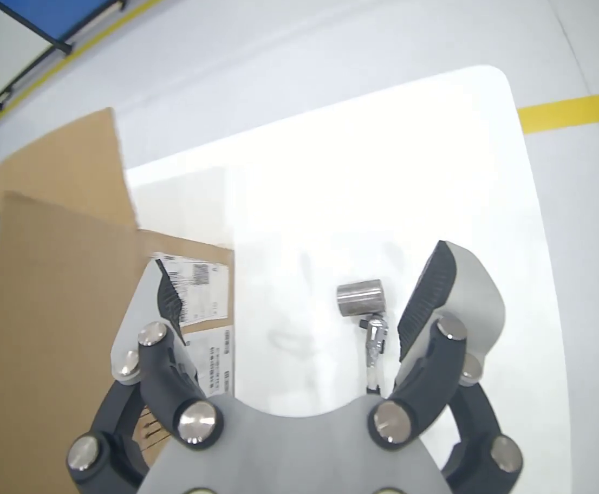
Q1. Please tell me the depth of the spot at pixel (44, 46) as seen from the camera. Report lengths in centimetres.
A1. 195.7

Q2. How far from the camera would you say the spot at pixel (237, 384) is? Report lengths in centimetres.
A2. 37.9

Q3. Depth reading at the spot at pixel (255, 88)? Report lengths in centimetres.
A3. 122.4

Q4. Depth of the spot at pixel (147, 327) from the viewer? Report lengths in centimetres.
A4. 8.0

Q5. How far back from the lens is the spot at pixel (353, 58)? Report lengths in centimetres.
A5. 104.2

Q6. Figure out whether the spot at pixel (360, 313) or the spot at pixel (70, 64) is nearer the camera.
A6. spot at pixel (360, 313)

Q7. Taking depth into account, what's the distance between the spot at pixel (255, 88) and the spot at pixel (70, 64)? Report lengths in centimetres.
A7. 191.2

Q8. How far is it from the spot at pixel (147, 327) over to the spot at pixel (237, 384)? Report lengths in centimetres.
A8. 34.6

